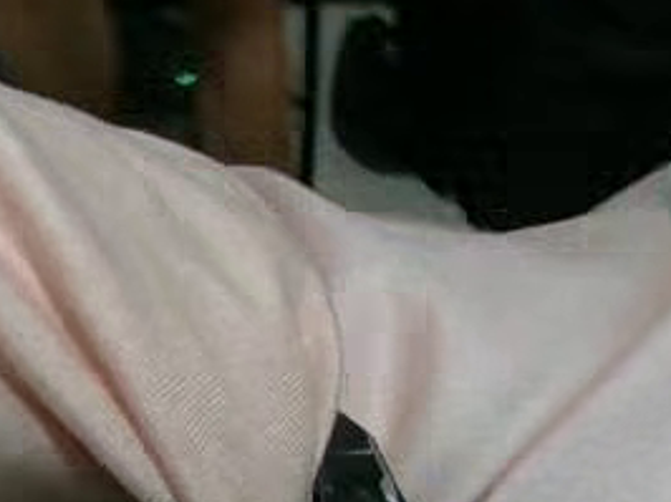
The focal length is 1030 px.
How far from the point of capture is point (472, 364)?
4.47 inches

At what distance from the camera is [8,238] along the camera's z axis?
8.0cm

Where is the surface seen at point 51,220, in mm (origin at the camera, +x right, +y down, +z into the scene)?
(-22, -2, 80)

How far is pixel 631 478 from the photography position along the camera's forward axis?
0.106 metres

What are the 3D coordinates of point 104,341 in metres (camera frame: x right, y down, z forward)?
(-0.017, 0.007, 0.075)

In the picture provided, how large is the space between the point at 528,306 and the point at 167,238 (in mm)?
50

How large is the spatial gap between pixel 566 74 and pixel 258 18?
0.855 feet

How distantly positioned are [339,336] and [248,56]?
0.768 metres

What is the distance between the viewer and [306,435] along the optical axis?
0.082 meters

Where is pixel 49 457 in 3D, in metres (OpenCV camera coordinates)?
(-0.022, 0.016, 0.077)

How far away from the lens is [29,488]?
0.077 m

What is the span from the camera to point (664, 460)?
4.22 inches

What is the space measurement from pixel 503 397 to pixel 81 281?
52mm

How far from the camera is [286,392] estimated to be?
0.272 feet

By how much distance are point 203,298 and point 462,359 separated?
1.53 inches

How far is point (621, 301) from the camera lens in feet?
0.414

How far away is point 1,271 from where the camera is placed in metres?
0.077
